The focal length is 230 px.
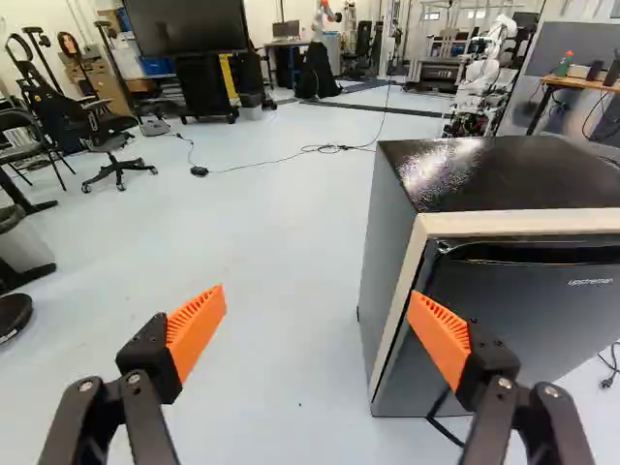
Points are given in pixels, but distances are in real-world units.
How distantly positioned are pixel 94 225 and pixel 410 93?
627.0cm

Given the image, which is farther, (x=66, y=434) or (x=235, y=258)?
(x=235, y=258)

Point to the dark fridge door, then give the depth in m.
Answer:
[512, 324], 0.397 m

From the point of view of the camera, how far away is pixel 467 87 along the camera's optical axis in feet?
7.471

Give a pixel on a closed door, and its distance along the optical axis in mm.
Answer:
(553, 310), 370 mm

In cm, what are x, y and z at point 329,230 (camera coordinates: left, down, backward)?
(-6.8, -9.1, -163.5)

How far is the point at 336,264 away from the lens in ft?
4.506

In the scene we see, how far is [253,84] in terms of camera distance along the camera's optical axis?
3.868 meters

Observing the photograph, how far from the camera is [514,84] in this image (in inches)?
100.82

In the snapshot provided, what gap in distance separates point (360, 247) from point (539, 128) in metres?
2.930

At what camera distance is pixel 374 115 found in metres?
4.023

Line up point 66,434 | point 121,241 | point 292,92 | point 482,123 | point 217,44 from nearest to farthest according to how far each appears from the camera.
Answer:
point 66,434
point 121,241
point 482,123
point 217,44
point 292,92

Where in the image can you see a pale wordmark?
(591, 282)

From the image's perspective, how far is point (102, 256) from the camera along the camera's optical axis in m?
1.510

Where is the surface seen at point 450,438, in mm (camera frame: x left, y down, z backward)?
(-436, 652, -759)

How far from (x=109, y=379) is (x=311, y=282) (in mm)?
953

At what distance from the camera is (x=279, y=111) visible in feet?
14.803

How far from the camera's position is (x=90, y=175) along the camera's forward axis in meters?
2.559

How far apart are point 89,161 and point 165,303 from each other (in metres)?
3.097

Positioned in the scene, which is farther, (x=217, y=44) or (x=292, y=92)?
(x=292, y=92)
